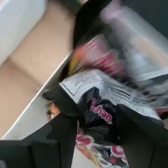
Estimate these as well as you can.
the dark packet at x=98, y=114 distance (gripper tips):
2.1 cm
